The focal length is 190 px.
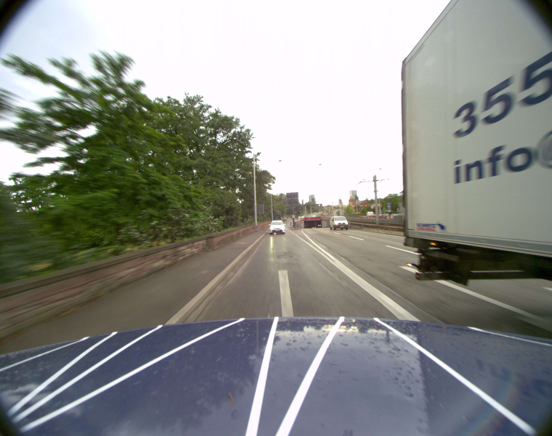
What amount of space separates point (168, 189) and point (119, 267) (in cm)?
595

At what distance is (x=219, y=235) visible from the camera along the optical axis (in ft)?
38.8

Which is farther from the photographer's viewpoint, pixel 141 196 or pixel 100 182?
pixel 100 182

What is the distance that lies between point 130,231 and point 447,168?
9618mm

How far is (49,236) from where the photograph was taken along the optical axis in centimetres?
602

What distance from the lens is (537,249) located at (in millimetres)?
1553

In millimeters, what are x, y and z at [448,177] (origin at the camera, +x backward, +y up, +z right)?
(-2312, 507, 2045)

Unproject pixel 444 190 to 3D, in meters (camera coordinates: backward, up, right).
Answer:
(-2.38, 0.37, 2.06)

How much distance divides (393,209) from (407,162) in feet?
2.81

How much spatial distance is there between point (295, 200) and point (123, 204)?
1616 inches

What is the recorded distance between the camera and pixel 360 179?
31.8 m

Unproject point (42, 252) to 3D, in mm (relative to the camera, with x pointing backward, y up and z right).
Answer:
(-4429, -744, -5370)

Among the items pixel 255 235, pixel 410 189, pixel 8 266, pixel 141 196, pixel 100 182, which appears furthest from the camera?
pixel 255 235

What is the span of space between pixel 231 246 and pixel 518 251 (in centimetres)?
1169

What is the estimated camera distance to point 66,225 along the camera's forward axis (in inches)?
249

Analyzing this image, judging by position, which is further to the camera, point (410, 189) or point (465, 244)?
point (410, 189)

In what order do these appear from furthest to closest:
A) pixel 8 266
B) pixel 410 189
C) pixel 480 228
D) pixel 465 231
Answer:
1. pixel 8 266
2. pixel 410 189
3. pixel 465 231
4. pixel 480 228

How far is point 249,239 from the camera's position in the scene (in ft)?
53.2

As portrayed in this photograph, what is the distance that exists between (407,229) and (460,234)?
3.09ft

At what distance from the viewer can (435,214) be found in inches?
101

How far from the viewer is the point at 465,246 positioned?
2.20 m

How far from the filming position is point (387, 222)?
12.3 ft

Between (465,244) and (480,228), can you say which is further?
(465,244)
